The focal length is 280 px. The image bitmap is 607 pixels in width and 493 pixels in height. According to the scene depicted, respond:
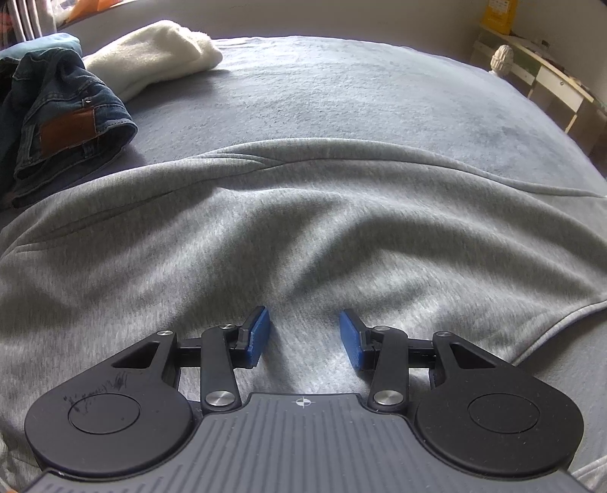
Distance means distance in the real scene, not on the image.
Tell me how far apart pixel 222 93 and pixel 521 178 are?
38.5cm

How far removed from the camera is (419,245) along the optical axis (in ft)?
0.56

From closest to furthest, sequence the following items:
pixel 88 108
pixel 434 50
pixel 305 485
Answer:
1. pixel 305 485
2. pixel 88 108
3. pixel 434 50

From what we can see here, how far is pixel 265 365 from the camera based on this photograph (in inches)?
5.09

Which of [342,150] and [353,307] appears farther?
[342,150]

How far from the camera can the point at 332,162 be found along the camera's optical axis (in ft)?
0.70

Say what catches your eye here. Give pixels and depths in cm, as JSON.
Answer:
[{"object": "grey sweatshirt", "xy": [288, 235], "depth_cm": 16.7}, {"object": "bed", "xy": [341, 87], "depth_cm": 33.5}, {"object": "cream fleecy garment", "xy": [151, 57], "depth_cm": 27.6}]

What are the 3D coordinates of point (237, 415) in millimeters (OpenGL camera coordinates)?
(-15, -37, -57)

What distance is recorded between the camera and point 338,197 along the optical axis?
0.18m

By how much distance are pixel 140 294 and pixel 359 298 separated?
12.3 cm

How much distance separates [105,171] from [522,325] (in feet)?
1.16

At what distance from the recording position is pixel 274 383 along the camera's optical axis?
4.85 inches

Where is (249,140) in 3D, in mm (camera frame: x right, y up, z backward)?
(-49, 103, -242)

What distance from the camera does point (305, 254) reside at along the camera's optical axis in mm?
159

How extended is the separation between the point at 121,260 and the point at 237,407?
0.446 ft

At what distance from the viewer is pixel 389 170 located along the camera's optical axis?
8.51 inches

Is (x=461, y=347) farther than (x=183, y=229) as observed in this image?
No

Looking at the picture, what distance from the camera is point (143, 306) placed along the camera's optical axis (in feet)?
0.45
